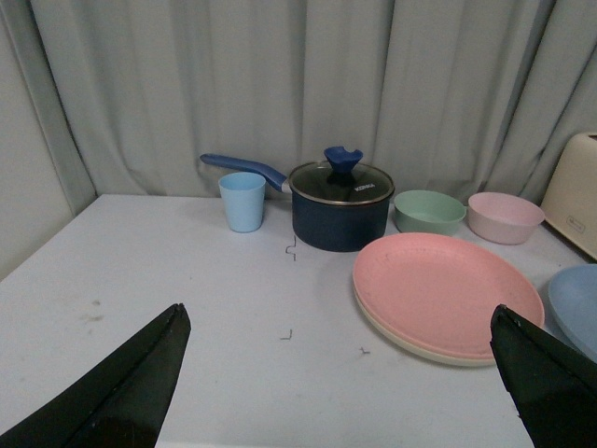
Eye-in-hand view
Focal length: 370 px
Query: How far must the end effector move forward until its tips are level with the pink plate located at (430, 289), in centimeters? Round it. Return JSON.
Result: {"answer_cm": 31}
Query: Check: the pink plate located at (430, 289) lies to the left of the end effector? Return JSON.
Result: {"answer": false}
